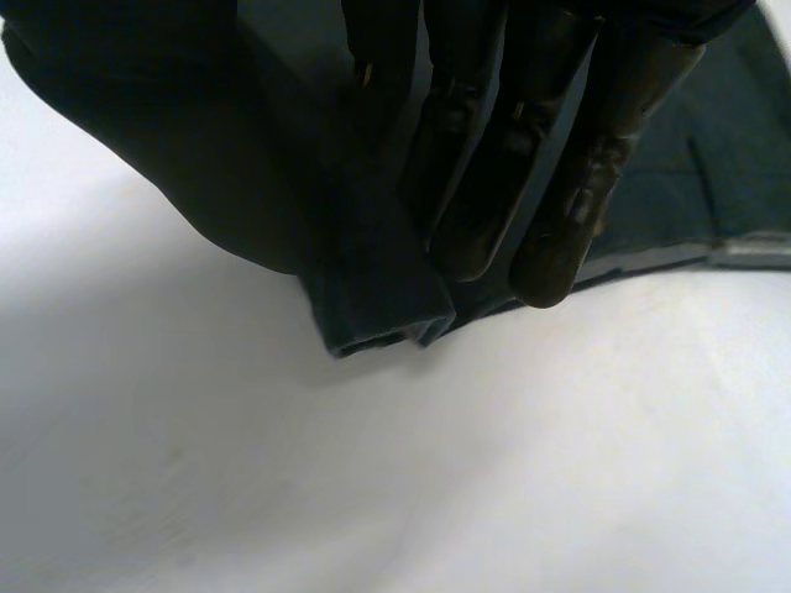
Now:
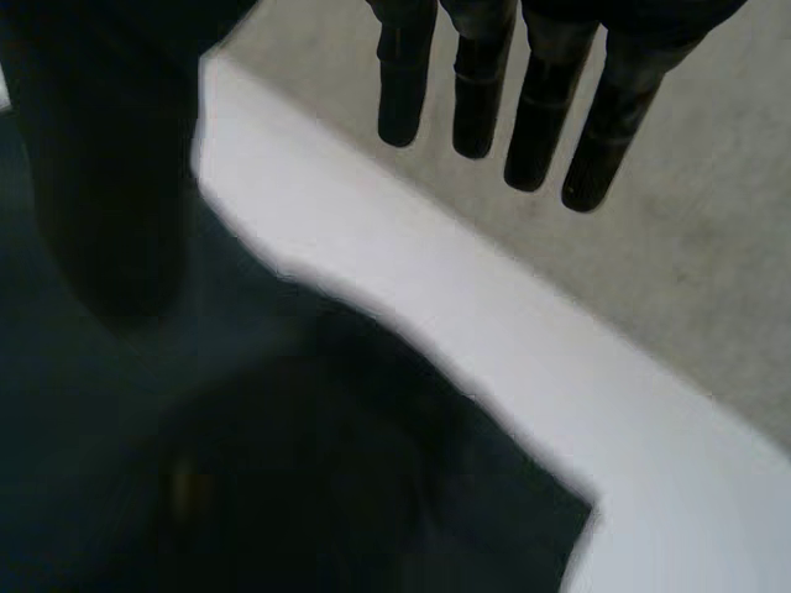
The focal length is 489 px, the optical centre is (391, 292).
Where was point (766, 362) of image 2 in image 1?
out of view
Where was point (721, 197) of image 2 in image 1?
out of view
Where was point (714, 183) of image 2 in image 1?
out of view
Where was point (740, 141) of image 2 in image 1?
out of view
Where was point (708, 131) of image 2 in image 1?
out of view
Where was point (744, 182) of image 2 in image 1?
out of view
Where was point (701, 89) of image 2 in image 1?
out of view
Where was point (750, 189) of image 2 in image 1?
out of view
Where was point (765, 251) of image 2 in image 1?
out of view
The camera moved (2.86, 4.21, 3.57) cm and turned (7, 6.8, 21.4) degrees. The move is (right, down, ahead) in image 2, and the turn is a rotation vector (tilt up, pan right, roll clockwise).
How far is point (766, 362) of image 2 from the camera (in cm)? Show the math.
Match in image 1: out of view, so can't triangulate
Depth by eye ≈ 59.4 cm
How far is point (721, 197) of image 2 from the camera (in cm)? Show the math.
Match in image 1: out of view, so can't triangulate
Depth by eye ≈ 57.3 cm
